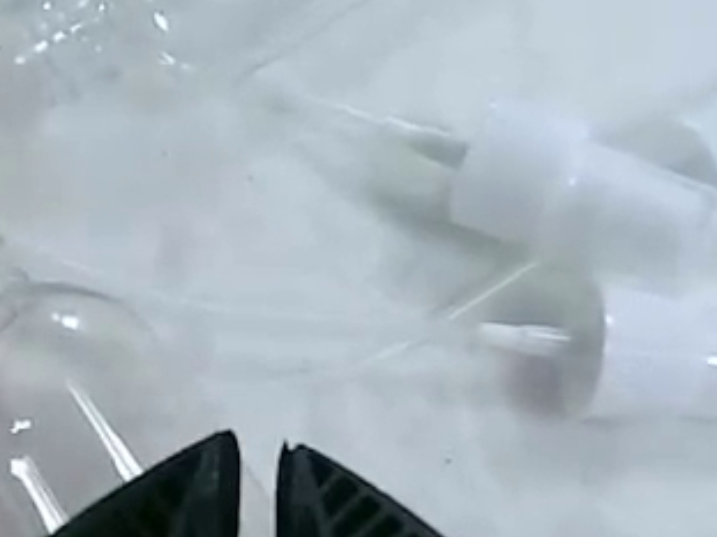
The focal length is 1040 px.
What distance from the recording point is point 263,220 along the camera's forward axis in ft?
0.67

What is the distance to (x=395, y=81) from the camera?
0.22 meters

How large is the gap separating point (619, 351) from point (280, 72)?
0.288 feet

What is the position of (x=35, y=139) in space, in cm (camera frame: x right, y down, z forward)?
(-6.3, -2.5, 20.2)

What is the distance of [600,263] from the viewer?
0.20 meters

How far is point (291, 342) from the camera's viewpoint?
19.4cm

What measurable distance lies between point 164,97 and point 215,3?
25mm

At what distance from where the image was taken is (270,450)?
0.608 ft

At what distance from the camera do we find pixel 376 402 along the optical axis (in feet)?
0.63

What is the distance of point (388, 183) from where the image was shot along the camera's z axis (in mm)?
211

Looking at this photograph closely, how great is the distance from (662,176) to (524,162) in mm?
26

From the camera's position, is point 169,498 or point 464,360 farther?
point 464,360

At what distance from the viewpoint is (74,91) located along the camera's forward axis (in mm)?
208

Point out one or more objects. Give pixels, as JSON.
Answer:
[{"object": "clear bottle", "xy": [19, 411]}]

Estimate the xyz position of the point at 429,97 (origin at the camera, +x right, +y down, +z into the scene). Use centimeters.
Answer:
(1.4, -3.5, 22.0)

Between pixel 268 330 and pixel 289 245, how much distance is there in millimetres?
18
